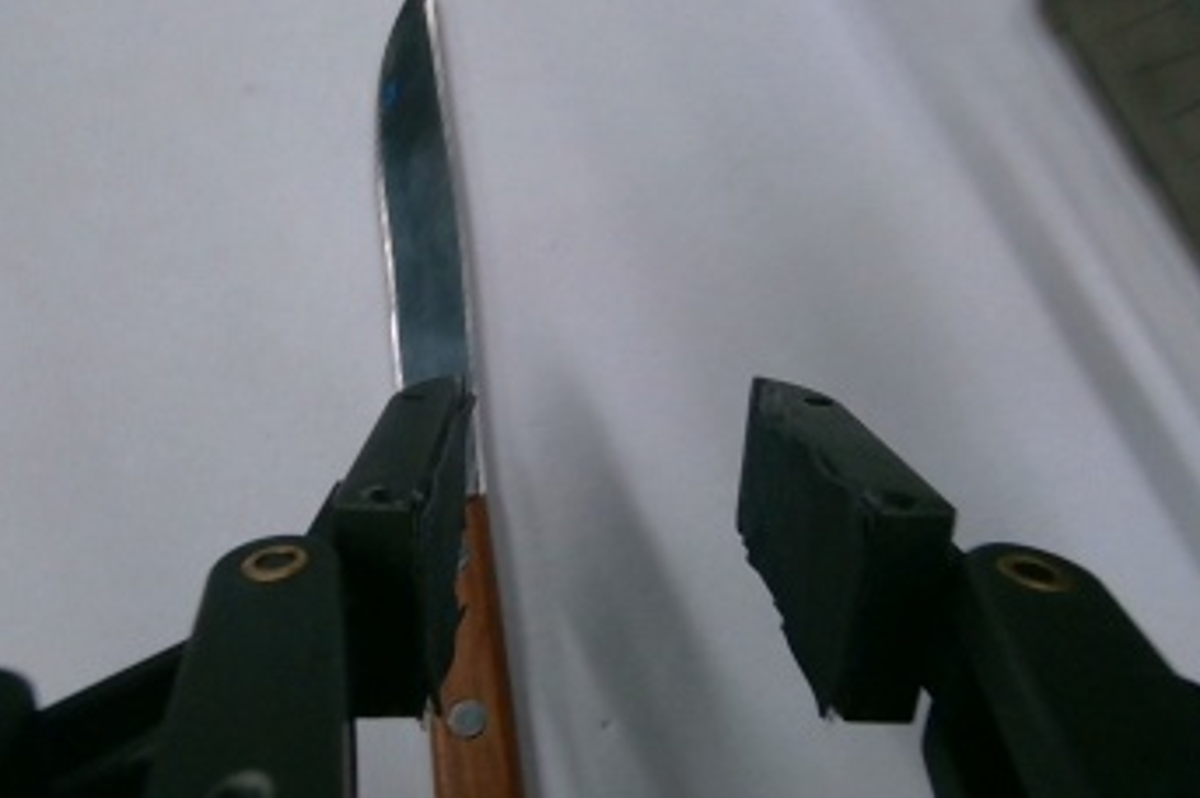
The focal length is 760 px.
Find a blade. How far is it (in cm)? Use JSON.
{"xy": [414, 166], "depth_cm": 14.9}
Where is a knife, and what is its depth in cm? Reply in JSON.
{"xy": [477, 757], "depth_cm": 12.0}
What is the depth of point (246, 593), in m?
0.064
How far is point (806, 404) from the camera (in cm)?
9.1
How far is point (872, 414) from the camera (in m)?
0.138
